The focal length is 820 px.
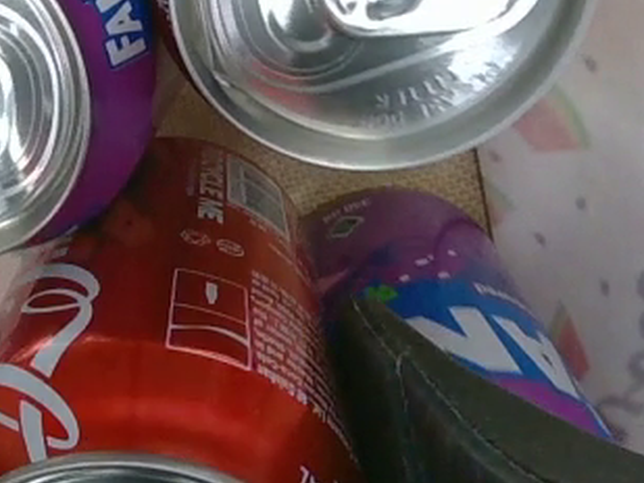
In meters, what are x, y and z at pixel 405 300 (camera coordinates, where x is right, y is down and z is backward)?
(0.017, 0.012, -0.179)

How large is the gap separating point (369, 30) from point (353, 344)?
0.05 meters

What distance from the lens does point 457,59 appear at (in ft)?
0.36

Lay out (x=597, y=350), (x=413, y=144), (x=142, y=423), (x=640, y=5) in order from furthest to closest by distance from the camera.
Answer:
(x=597, y=350) → (x=640, y=5) → (x=413, y=144) → (x=142, y=423)

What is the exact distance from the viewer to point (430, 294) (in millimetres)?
182

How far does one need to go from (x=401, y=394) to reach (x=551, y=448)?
24 mm

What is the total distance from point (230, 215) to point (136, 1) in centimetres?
4.2

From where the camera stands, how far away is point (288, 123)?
115 millimetres

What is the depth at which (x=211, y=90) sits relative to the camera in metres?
0.11

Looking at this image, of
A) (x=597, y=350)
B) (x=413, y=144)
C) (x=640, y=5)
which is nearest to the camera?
(x=413, y=144)

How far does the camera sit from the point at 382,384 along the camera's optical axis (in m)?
0.11

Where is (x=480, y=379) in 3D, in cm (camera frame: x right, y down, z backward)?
(1.9, 1.7, -10.7)

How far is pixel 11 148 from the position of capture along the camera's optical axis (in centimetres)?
11.2

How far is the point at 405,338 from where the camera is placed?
0.400ft

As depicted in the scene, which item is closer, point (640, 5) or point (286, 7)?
point (286, 7)

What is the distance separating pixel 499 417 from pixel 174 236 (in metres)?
0.06

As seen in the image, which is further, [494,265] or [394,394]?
[494,265]

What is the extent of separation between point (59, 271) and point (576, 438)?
0.07 meters

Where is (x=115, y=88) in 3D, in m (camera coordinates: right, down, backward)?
(-0.030, -0.023, -0.117)

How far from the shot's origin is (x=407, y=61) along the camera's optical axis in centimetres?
11.0

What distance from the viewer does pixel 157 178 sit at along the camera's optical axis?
15.1cm
